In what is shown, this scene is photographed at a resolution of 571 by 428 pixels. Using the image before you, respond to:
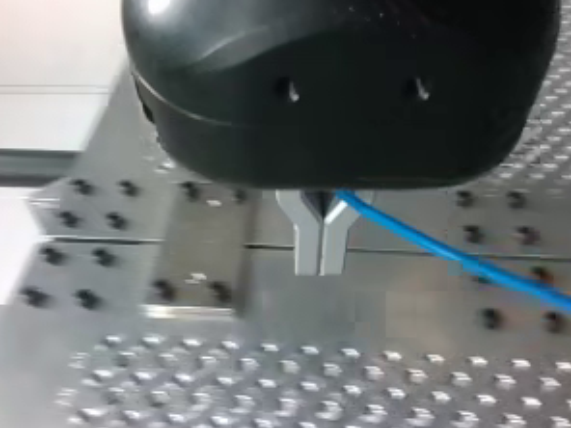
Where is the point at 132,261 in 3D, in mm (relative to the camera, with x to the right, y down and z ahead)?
(-88, 27, 334)

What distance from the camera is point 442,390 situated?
272 mm

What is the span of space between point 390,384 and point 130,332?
0.438 ft

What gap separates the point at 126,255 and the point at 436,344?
17.8cm

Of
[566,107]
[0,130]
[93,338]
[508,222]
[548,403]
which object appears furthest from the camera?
[0,130]

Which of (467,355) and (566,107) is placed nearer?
(467,355)

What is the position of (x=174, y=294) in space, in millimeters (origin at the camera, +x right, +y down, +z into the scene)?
(-60, 43, 313)

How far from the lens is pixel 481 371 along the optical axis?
0.278 metres

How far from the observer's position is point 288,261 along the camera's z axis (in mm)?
332

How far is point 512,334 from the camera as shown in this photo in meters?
0.293

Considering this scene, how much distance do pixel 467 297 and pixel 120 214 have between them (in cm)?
20.9

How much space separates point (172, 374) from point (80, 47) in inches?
59.63

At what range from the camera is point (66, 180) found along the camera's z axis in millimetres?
389

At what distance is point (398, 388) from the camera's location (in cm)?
27.3

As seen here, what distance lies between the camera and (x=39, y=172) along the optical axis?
0.447 metres

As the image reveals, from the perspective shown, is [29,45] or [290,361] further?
[29,45]

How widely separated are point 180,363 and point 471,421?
0.138 metres

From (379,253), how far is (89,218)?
0.177 metres

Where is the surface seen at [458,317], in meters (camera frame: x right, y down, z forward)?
(0.089, 0.053, 0.301)

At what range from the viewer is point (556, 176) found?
1.241 feet

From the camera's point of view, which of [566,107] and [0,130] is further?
[0,130]

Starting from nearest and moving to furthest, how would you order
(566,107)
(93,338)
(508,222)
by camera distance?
(93,338), (508,222), (566,107)

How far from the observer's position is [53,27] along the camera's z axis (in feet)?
5.153
